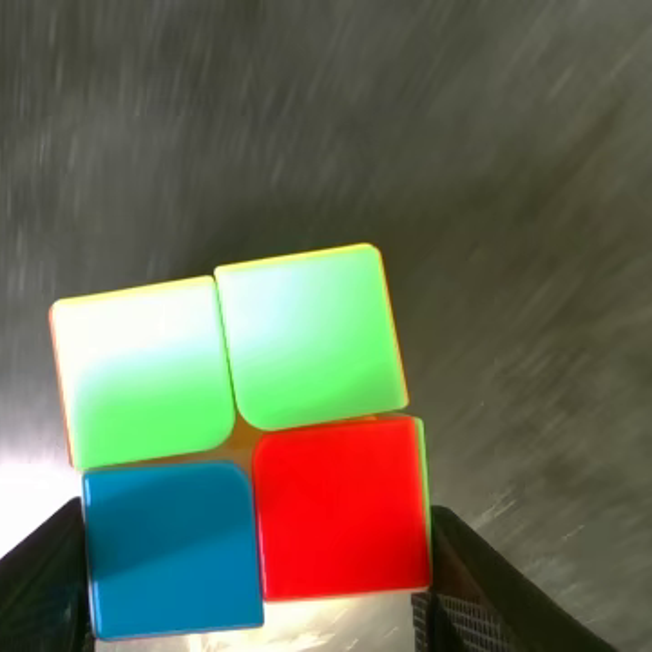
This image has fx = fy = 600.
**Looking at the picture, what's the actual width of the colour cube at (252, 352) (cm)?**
4.7 centimetres

